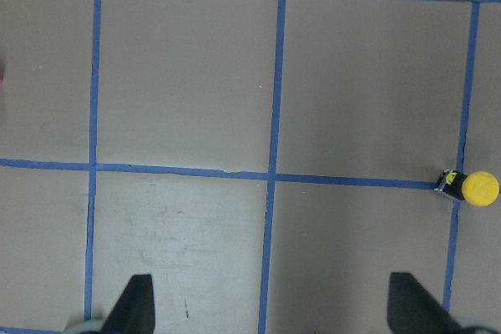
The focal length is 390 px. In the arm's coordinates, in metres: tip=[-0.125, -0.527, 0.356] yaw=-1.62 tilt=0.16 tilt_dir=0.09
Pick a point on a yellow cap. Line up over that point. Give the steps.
Yellow cap: at (481, 185)
Where the gripper would land: (263, 203)
Error right in the picture ≈ 0.236 m
Error up in the picture ≈ 0.026 m
Picture right, in the arm's axes = (cos(yaw), sin(yaw)) = (cos(-1.62), sin(-1.62)) = (-0.049, -0.999)
Picture up, in the arm's axes = (-sin(yaw), cos(yaw)) = (0.999, -0.049)
Move = error right × picture right + error up × picture up = 0.236 × (-0.049, -0.999) + 0.026 × (0.999, -0.049) = (0.014, -0.237) m
New position = tip + move = (-0.125, -0.527) + (0.014, -0.237) = (-0.111, -0.764) m
Distance to move = √(0.014² + (-0.237)²) = 0.237 m
Lined up before moving (within 0.02 m)? 0.237 ≥ 0.02, so no
